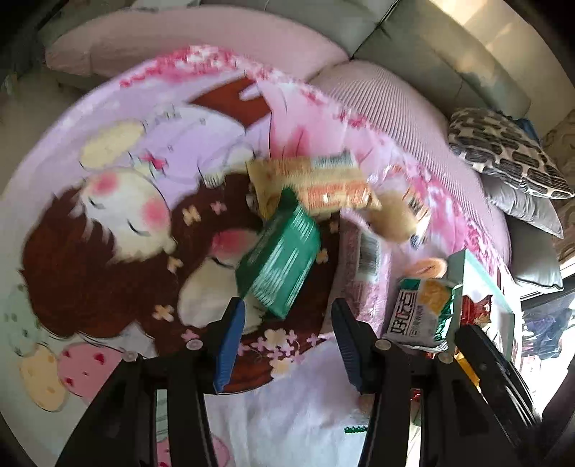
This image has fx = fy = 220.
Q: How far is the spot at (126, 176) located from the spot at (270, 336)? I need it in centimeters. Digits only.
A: 17.0
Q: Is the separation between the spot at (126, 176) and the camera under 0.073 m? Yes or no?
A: No.
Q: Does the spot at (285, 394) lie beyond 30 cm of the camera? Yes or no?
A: No.
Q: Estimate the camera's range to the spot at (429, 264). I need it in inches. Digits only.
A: 7.9
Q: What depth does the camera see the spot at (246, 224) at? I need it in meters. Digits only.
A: 0.172
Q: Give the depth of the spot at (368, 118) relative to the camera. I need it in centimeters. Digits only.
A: 32.3
